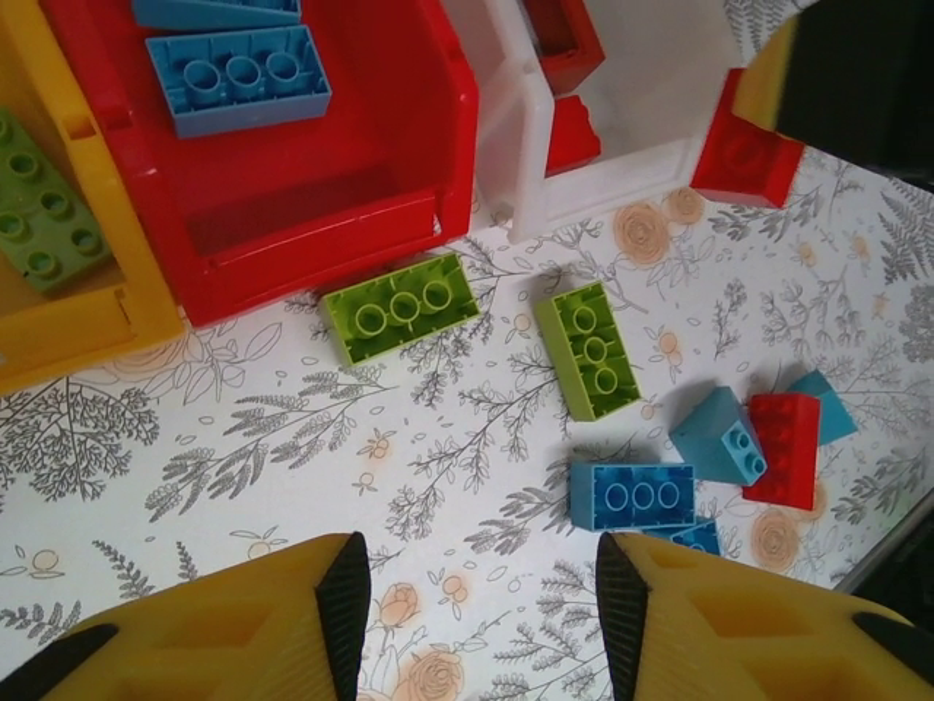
Question: If you trim the photo inward from its right edge, which gets cut off first, the green brick seen at column 585, row 346 or the small olive-green four-stud plastic brick seen at column 381, row 314?
Answer: The green brick.

Question: As seen from the camera, a string stretched from the gripper to the long red lego seen at column 785, row 419 would run in which direction, left or right?
Answer: Right.

Question: If the gripper pushed the long red lego seen at column 785, row 419 sideways away from itself, which way would the long red lego seen at column 785, row 419 slide, right or left, from the camera's view?
Answer: Right.

Question: To slide the small olive-green four-stud plastic brick seen at column 381, row 314 horizontally in the image until it touches the green brick seen at column 585, row 346, which way does the small olive-green four-stud plastic brick seen at column 381, row 314 move, left or right?
Answer: Right.

Question: If the photo were flipped upside down, which of the blue lego seen at column 228, row 81 or the green brick seen at column 585, row 346 would end up nearer the bottom edge?
Answer: The blue lego.

Question: If the goal is to get the blue lego seen at column 228, row 81 nearer the photo's vertical midline, should I tap its right or left side?
Answer: Left.

